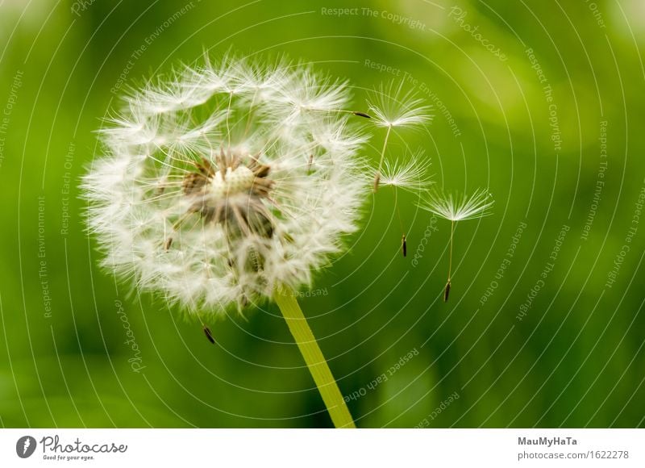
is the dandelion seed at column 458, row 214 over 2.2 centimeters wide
no

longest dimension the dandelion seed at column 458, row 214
about 1.8 centimeters

